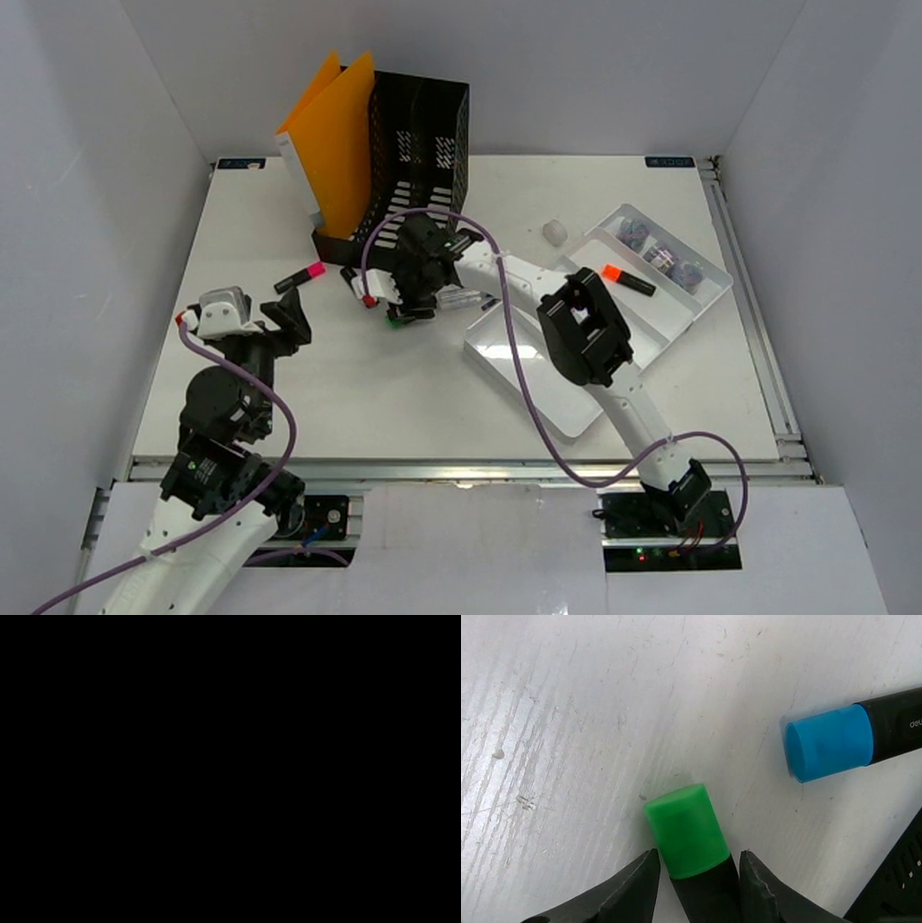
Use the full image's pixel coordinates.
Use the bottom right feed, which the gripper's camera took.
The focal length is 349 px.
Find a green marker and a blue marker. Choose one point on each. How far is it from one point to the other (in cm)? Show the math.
Green marker: pixel (688, 834), depth ≈ 13.3 cm
Blue marker: pixel (828, 745), depth ≈ 13.8 cm
Difference in the image plane ≈ 6.6 cm
Depth difference = 13.8 − 13.3 = 0.5 cm
Total distance = √(difference in the image plane² + depth difference²) = √(6.6² + 0.5²) = 6.6 cm
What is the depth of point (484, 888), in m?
0.137
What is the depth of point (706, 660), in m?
0.137
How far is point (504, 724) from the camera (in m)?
0.127
